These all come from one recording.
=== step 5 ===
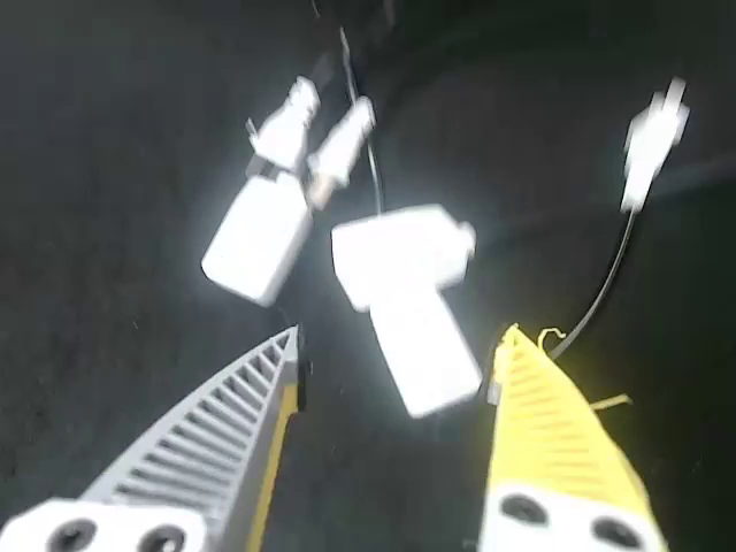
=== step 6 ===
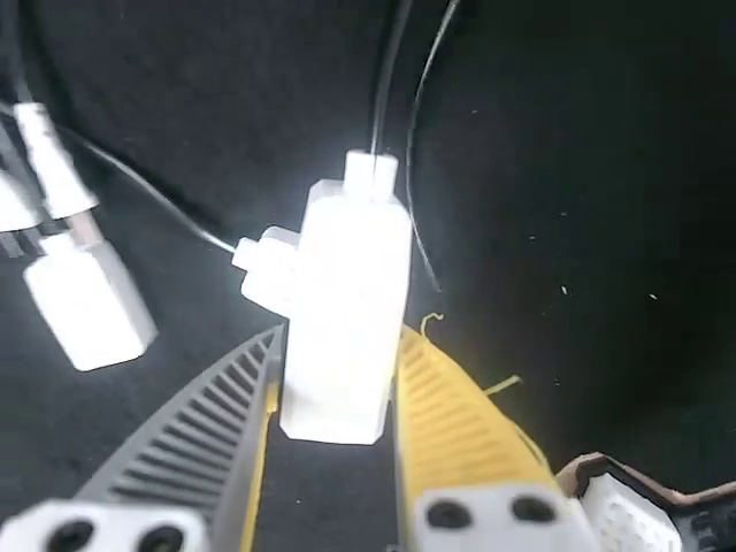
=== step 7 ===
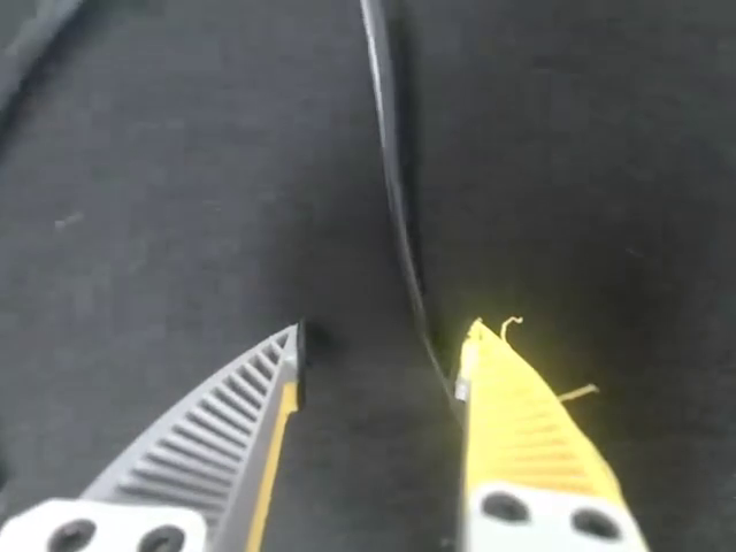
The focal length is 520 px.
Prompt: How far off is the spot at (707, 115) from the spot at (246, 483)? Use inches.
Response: 5.0

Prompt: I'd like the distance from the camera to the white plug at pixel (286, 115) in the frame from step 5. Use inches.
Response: 9.6

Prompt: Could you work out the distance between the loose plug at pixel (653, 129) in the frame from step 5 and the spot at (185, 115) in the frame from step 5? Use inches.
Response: 8.7

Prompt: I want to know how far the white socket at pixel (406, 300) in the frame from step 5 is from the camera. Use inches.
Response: 7.9

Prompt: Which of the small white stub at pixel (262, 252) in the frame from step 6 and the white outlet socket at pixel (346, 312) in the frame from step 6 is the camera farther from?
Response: small white stub

